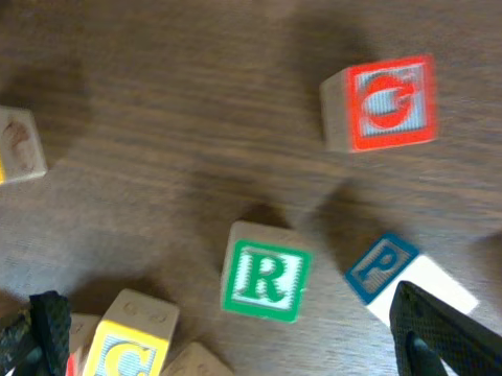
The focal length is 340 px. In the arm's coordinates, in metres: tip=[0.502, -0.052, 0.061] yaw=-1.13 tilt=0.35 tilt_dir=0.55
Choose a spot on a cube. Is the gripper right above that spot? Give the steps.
Cube: pixel (268, 255)
Going straight down, the gripper lands at: (220, 261)
Error right in the picture ≈ 0.019 m
Error up in the picture ≈ 0.004 m
Picture right, in the arm's axes = (cos(yaw), sin(yaw)) = (cos(-1.13), sin(-1.13)) = (0.427, -0.904)
Picture up, in the arm's axes = (-sin(yaw), cos(yaw)) = (0.904, 0.427)
Move = error right × picture right + error up × picture up = 0.019 × (0.427, -0.904) + 0.004 × (0.904, 0.427) = (0.012, -0.015) m
Goal = tip + move = (0.502, -0.052) + (0.012, -0.015) = (0.514, -0.067) m
Length of the move = √(0.012² + (-0.015)²) = 0.019 m
Lined up (within 0.02 m)? 0.019 < 0.02, so yes
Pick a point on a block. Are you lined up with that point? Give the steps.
Block: pixel (378, 95)
Going straight down, the gripper lands at: (220, 261)
Error right in the picture ≈ 0.054 m
Error up in the picture ≈ 0.064 m
Picture right, in the arm's axes = (cos(yaw), sin(yaw)) = (cos(-1.13), sin(-1.13)) = (0.427, -0.904)
Picture up, in the arm's axes = (-sin(yaw), cos(yaw)) = (0.904, 0.427)
Move = error right × picture right + error up × picture up = 0.054 × (0.427, -0.904) + 0.064 × (0.904, 0.427) = (0.081, -0.021) m
Goal = tip + move = (0.502, -0.052) + (0.081, -0.021) = (0.583, -0.073) m
Length of the move = √(0.081² + (-0.021)²) = 0.084 m
Lined up (within 0.02 m)? 0.084 ≥ 0.02, so no
